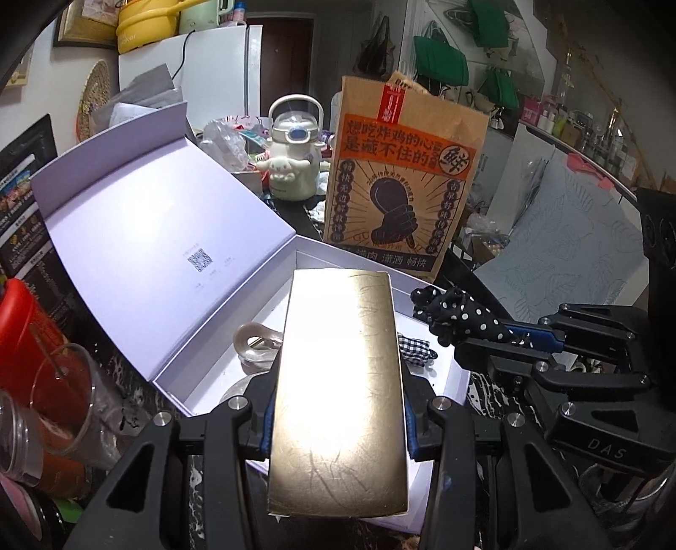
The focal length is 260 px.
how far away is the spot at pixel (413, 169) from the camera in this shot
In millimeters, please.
233 mm
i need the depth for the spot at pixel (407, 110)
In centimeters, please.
19 cm
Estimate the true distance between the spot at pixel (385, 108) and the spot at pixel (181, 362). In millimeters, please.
282 mm
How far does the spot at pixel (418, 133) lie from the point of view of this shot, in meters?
0.21 m
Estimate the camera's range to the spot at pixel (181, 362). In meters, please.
0.18 m
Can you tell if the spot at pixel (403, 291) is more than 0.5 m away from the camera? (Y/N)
N
